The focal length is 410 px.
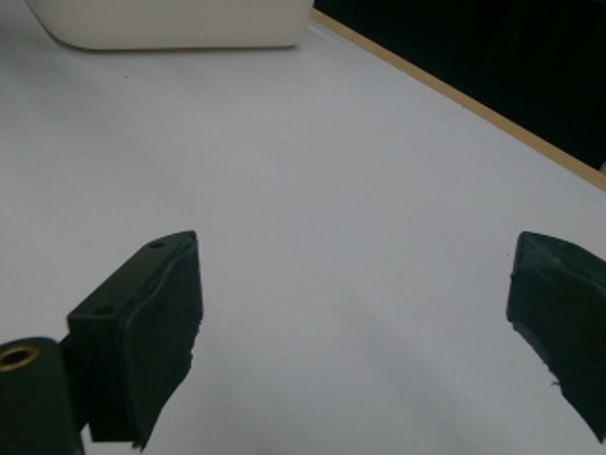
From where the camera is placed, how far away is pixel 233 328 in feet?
0.56

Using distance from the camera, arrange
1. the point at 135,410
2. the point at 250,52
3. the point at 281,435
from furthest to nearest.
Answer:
the point at 250,52 > the point at 281,435 > the point at 135,410

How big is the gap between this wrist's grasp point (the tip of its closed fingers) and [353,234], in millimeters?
122

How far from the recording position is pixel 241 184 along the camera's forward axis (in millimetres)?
244

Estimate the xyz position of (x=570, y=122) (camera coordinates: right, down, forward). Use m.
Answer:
(0.964, -0.378, 1.432)

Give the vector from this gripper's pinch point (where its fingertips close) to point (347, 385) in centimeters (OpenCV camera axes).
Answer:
(0.4, 5.6, 5.0)

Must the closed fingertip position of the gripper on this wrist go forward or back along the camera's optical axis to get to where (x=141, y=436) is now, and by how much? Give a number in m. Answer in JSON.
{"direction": "back", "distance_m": 0.047}

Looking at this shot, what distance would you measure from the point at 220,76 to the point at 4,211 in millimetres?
208

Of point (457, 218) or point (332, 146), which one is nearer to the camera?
point (457, 218)

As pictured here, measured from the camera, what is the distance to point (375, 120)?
35.1 centimetres

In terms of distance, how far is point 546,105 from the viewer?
1445 millimetres

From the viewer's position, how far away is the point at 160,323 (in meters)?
0.07

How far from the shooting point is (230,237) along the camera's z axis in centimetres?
21.0

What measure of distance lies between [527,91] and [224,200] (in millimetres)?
1547

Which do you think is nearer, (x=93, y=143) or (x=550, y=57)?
(x=93, y=143)

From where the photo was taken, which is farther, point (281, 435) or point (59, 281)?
point (59, 281)

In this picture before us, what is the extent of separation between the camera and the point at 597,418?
0.07 meters

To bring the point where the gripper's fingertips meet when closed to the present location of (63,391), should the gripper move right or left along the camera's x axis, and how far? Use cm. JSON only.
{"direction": "left", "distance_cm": 4.3}

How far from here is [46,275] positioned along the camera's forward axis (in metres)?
0.17

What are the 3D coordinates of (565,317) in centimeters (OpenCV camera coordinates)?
(5.1, 1.7, 7.7)

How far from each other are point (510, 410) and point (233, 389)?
0.12 metres

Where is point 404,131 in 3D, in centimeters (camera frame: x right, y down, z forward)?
(8.7, -8.2, 34.8)

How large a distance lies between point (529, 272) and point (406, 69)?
0.49m

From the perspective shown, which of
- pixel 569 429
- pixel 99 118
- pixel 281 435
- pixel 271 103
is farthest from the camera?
pixel 271 103

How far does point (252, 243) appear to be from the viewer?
0.688 feet

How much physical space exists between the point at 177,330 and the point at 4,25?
0.37 meters

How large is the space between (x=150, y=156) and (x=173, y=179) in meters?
0.03
